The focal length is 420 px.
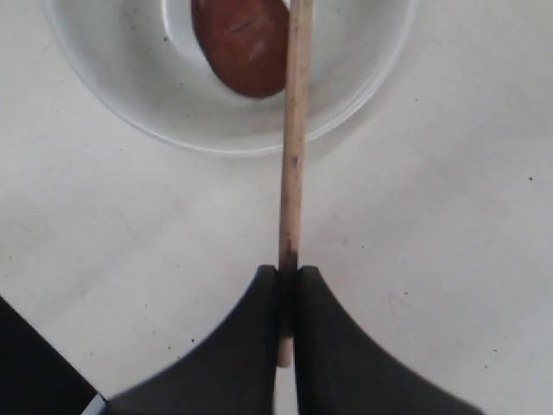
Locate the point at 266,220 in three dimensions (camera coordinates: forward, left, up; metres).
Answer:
(0.211, 0.005, -0.014)

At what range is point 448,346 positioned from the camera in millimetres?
219

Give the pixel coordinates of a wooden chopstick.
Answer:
[294,129]

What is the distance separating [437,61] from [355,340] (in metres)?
0.160

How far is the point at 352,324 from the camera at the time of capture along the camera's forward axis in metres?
0.086

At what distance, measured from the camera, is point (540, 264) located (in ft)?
0.696

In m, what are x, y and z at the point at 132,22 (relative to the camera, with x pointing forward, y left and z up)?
(0.186, 0.062, 0.073)

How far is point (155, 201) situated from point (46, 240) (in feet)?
0.192

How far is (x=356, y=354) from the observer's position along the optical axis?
73mm

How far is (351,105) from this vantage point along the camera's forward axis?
149 millimetres

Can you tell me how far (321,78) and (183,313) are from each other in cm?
13.4

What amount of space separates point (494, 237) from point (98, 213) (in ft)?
0.640

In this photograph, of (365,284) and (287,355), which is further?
(365,284)

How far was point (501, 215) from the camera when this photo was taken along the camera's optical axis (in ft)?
0.685

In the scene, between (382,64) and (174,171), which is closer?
(382,64)

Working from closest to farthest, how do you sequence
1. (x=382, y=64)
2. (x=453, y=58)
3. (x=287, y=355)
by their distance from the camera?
(x=287, y=355) < (x=382, y=64) < (x=453, y=58)

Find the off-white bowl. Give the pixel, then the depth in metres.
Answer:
[129,113], 0.152 metres

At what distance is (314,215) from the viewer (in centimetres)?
21.0

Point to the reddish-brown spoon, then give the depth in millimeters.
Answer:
(242, 43), 167 millimeters

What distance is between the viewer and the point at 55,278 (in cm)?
21.6
